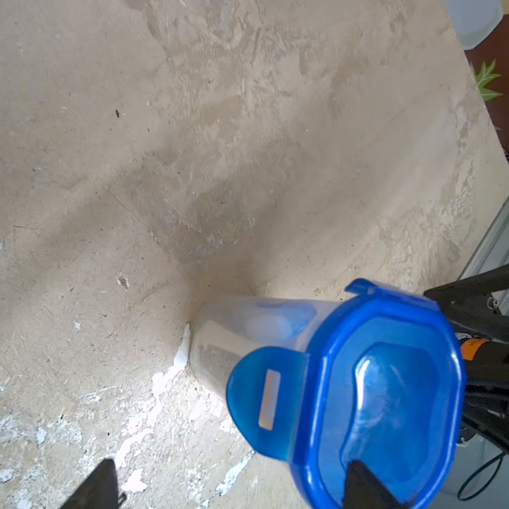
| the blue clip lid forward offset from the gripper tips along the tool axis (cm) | 3.4 |
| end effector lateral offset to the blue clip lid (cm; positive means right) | 4.9 |
